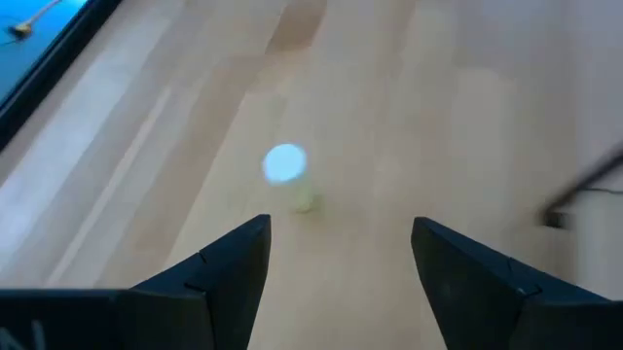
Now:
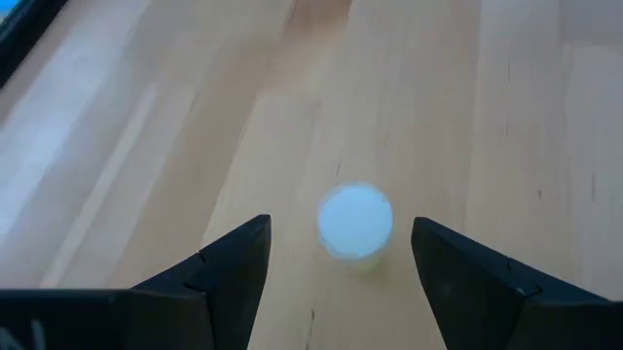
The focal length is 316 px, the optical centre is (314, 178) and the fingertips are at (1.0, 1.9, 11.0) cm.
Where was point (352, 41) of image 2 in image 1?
[314, 58]
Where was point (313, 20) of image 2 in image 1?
[288, 42]
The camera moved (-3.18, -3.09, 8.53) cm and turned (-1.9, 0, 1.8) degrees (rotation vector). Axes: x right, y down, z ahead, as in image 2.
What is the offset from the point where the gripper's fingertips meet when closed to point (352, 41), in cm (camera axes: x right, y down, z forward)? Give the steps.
Match in image 1: (314, 58)
Lens distortion: small
Corrected for the turn = (314, 58) rotated by (1.9, 0, -1.8) degrees = (310, 46)
Parallax in x = 310 - 352 = -42 px
Pixels from centre = 310 - 314 = -4 px
Depth = (focal length * move right - pixels from centre * move ahead) / parallax = (316 * (-3.18) - (-4) * 8.53) / (-42) = (-1004.88 - (-34.12)) / (-42) = -970.76 / (-42) = 23.1 cm
Right of the camera = (x - centre x) * depth / focal length = (352 - 314) * 23.1 / 316 = 2.8 cm
Down from the camera = (y - centre y) * depth / focal length = (41 - 178) * 23.1 / 316 = -10.0 cm
From the fingertips = (right, down, depth) - fingertips = (2.8, -10.0, 23.1) - (1.0, 1.9, 11.0) = (1.8, -11.9, 12.1) cm
If I closed now, would that point be between the fingertips? no
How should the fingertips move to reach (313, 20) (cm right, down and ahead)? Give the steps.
Match in image 1: (288, 42)
Lens distortion: small
Corrected for the turn = (288, 42) rotated by (1.9, 0, -1.8) degrees = (283, 30)
Parallax in x = 283 - 313 = -30 px
Pixels from centre = 283 - 314 = -31 px
Depth = (focal length * move right - pixels from centre * move ahead) / parallax = (316 * (-3.18) - (-31) * 8.53) / (-30) = (-1004.88 - (-264.43)) / (-30) = -740.45 / (-30) = 24.7 cm
Right of the camera = (x - centre x) * depth / focal length = (313 - 314) * 24.7 / 316 = -0.1 cm
Down from the camera = (y - centre y) * depth / focal length = (20 - 178) * 24.7 / 316 = -12.3 cm
From the fingertips = (right, down, depth) - fingertips = (-0.1, -12.3, 24.7) - (1.0, 1.9, 11.0) = (-1.1, -14.2, 13.7) cm
If I closed now, would that point be between the fingertips? no
